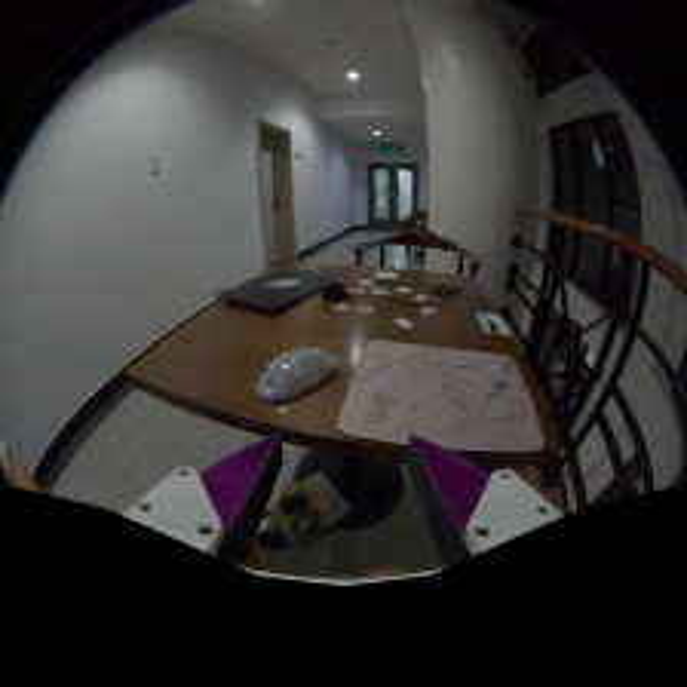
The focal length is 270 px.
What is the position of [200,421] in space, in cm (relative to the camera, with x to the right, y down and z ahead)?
(-79.1, 43.7, 128.7)

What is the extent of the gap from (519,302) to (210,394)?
185.7 centimetres

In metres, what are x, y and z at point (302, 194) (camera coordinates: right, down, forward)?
(-0.676, -2.383, 3.830)

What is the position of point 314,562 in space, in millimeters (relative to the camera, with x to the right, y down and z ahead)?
(-104, 773, 693)

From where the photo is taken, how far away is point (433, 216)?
171.8cm

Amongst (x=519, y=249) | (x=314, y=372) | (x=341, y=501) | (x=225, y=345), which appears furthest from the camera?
(x=519, y=249)

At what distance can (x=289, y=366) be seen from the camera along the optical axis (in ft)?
1.203

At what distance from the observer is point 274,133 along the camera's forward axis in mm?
2752

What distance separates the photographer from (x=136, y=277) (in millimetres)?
1460

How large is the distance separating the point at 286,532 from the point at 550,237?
1642mm

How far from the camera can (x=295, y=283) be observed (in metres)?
0.722

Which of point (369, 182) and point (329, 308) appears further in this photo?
point (369, 182)

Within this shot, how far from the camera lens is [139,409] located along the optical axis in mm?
1320

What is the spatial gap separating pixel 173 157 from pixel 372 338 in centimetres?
223.6

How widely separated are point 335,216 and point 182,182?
4.286m

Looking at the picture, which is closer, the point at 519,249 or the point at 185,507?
the point at 185,507

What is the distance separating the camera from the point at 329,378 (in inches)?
14.92

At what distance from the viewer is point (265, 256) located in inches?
125.03

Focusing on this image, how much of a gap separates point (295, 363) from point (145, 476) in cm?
123.6

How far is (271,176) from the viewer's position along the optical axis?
3254 mm

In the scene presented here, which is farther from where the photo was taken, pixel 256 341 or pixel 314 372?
pixel 256 341

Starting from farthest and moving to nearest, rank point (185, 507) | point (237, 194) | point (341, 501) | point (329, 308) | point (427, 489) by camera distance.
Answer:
point (237, 194) → point (341, 501) → point (329, 308) → point (427, 489) → point (185, 507)

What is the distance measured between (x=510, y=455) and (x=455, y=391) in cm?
12.4
